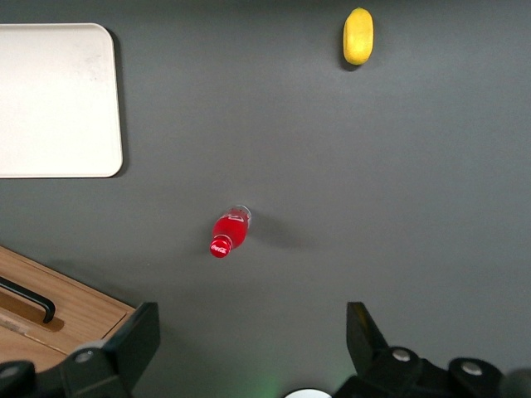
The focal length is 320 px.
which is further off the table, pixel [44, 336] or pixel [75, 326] Pixel [44, 336] is higher.
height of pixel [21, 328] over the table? Its height is 160 millimeters.
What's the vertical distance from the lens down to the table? It's 604 millimeters up.
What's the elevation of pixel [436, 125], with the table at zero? Its height is 0 millimeters.
